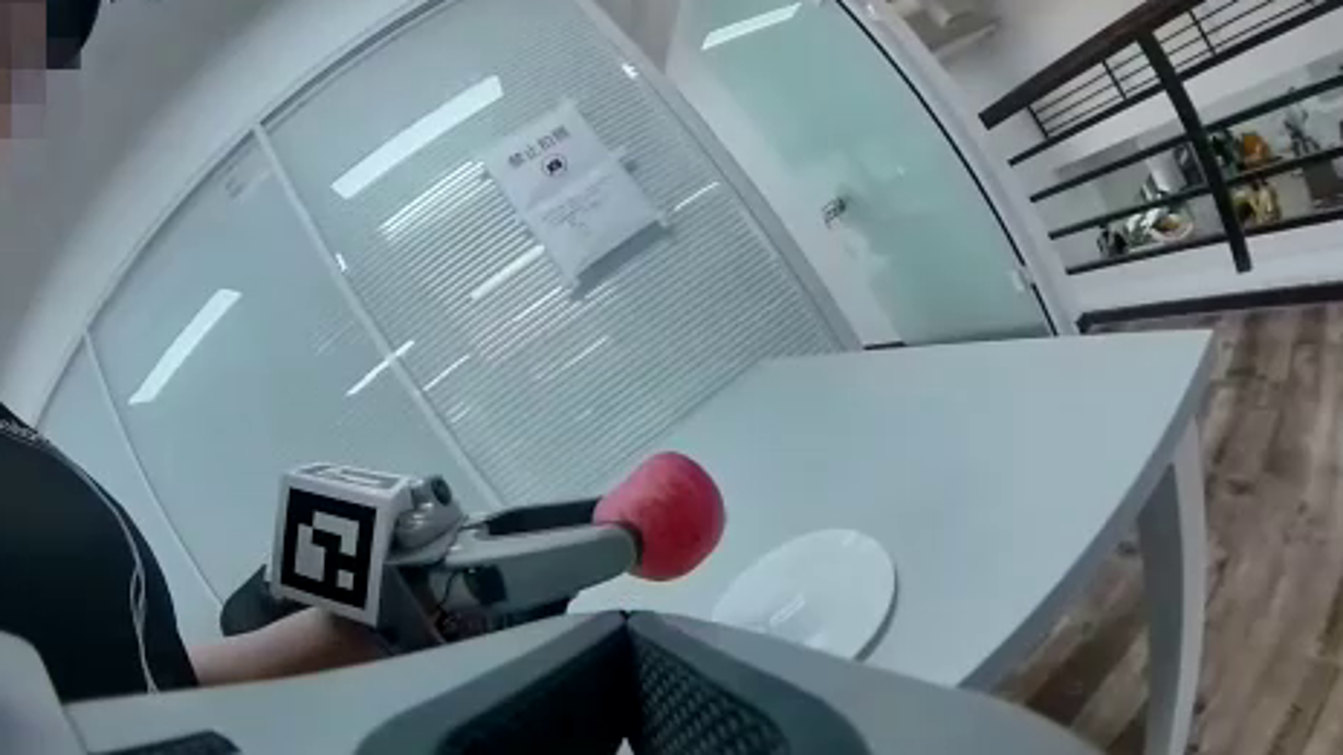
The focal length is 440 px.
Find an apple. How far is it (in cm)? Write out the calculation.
Position in the image: (661, 513)
Edge pixels: (630, 471), (702, 562)
Size in pixels = √((702 − 630)² + (562 − 471)²) = 116 px
Physical size ≈ 6.3 cm
Distance from the camera = focal length × physical size / size in pixels = 440 × 6.3 / 116 = 23.9 cm
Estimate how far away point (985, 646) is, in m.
0.176
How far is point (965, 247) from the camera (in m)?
1.479
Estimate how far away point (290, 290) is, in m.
1.102
